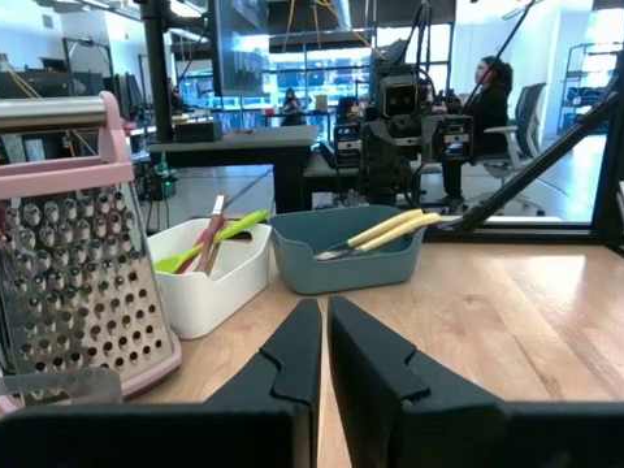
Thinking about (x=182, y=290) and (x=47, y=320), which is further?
(x=182, y=290)

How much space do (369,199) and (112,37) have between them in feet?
17.115

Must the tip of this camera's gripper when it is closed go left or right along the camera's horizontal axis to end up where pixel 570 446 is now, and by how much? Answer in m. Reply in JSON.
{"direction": "right", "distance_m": 0.021}

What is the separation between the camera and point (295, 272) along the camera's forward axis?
53.9 cm

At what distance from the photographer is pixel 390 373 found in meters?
0.067

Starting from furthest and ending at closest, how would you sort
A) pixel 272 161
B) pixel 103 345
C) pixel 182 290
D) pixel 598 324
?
1. pixel 272 161
2. pixel 598 324
3. pixel 182 290
4. pixel 103 345

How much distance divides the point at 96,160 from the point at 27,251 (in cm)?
9.2

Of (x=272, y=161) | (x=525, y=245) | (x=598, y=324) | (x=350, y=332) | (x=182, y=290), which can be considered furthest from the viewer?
(x=272, y=161)

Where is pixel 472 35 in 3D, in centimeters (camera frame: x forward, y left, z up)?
(389.0, -143.0, 177.9)

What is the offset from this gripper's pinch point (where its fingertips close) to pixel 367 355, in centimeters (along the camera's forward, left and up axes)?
(-3.6, -0.8, -0.1)

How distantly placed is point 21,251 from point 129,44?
5508 mm

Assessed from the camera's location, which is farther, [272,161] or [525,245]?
[272,161]

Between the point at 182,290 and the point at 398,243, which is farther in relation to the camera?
the point at 398,243

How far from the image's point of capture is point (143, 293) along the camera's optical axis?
35.2 cm

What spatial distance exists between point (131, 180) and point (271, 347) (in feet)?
0.972

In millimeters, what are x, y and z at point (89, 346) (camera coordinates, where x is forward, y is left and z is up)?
(323, 179, -90)

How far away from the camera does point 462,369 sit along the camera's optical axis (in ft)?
1.316

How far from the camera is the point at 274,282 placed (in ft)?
1.946

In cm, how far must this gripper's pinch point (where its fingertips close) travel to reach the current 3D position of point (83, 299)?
27.4

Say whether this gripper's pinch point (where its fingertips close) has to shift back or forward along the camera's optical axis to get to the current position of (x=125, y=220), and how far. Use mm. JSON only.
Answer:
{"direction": "forward", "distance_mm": 221}

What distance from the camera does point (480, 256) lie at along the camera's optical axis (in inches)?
26.69

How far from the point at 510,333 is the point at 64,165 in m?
0.462

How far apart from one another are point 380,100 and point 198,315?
394 mm

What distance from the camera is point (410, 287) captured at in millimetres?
576

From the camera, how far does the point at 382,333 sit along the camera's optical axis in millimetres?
83

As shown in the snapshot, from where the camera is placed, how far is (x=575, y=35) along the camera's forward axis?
3.963 metres

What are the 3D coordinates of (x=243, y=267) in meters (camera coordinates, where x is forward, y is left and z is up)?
(0.510, 0.084, -0.040)
